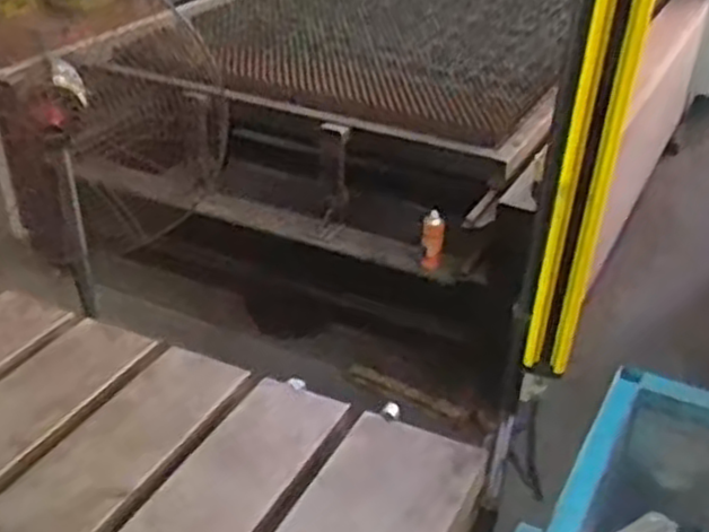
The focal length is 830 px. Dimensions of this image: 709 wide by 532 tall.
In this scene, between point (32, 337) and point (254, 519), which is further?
point (32, 337)

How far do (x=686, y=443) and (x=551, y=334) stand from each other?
1.364 ft

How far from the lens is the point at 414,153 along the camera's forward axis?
2.942m

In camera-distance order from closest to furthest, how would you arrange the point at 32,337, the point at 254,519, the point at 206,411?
the point at 254,519
the point at 206,411
the point at 32,337

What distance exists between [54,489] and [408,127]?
2197 mm

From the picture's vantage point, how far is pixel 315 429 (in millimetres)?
1024

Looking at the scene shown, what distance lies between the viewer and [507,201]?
91.46 inches

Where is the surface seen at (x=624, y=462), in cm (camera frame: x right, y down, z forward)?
(43.2, 31.3, 128.7)

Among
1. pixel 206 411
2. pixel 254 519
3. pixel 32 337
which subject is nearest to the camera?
pixel 254 519

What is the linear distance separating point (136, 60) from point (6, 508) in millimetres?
2123

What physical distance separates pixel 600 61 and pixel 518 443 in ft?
1.947

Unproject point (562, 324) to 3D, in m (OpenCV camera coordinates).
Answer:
(0.245, 0.070, 0.967)

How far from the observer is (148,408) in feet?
3.412

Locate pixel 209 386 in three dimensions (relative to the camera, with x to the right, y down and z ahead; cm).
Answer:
(-18.5, 15.6, 106.2)

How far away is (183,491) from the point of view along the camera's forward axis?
2.985 ft

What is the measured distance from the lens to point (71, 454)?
3.227 ft

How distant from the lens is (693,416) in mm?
1178

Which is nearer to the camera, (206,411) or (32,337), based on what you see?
(206,411)

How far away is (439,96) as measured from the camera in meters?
2.855

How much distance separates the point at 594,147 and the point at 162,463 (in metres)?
0.589

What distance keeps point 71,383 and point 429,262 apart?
5.117 feet

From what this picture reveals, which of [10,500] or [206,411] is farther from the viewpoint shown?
[206,411]

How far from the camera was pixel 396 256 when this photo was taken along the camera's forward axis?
2.547 metres
